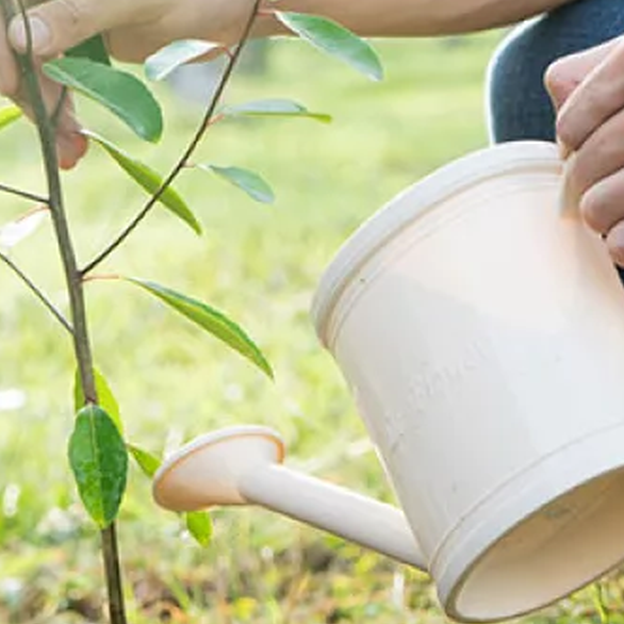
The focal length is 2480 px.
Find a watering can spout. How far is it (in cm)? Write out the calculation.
Pixel: (278, 491)
Opposite edges: (170, 457), (413, 536)
Span in the image = √((413 - 170)² + (536 - 457)²) = 256 px
Physical span ≈ 9.4 cm
Distance = focal length · physical span / span in the image = 2480 · 9.4 / 256 = 91.1 cm
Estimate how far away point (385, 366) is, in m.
0.870
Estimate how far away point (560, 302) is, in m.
0.854
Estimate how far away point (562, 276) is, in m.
0.858
